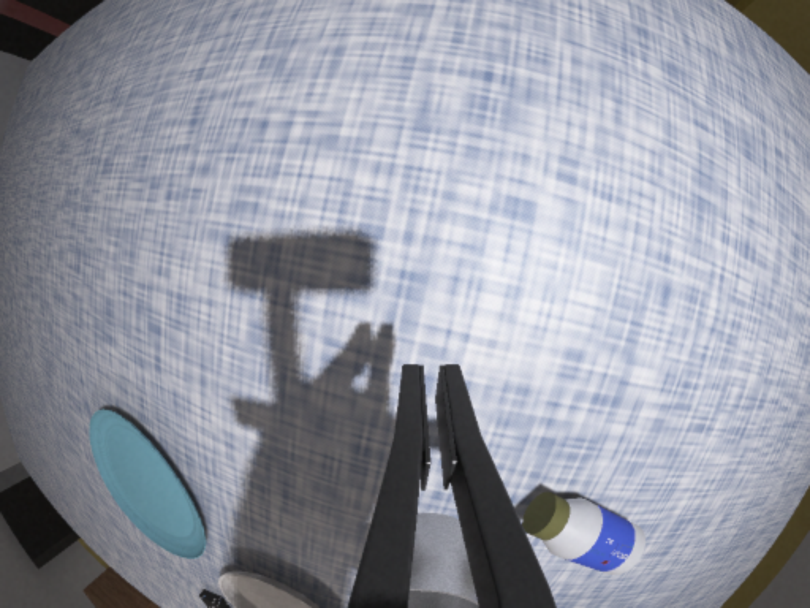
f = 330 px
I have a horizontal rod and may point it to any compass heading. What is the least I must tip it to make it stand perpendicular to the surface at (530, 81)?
Around 90°.
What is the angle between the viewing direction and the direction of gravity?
Around 10°.
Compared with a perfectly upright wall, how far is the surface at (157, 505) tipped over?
Around 90°.
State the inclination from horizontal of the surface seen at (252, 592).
Around 1°.
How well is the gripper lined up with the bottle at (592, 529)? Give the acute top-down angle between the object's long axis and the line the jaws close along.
Around 32°.
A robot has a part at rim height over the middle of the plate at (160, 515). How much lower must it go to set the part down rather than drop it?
Around 1.2 centimeters.
